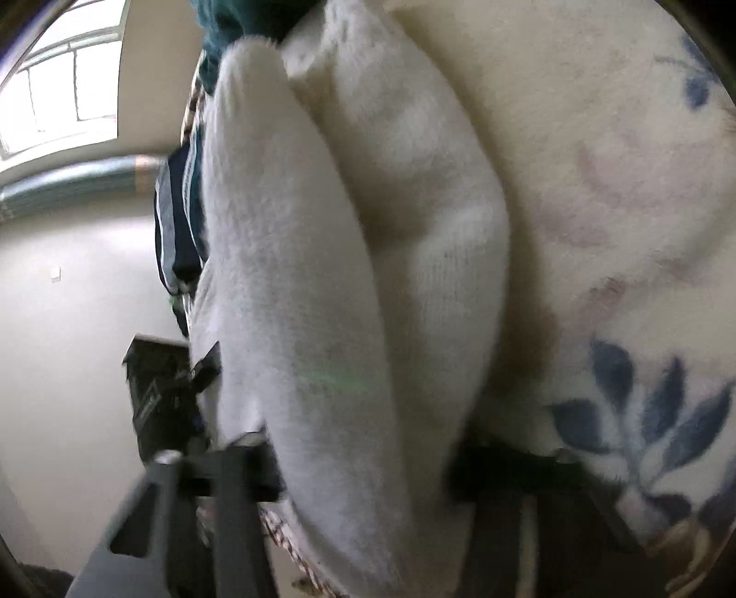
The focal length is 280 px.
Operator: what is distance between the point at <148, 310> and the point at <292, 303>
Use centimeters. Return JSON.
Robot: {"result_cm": 205.8}
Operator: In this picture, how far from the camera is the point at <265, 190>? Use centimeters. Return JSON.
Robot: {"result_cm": 6.7}
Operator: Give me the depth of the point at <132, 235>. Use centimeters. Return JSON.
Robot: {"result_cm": 144.9}
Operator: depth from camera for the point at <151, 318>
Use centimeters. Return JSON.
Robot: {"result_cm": 153.3}
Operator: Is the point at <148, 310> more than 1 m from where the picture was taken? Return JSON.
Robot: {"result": true}
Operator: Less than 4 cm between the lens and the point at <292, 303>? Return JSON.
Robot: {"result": false}
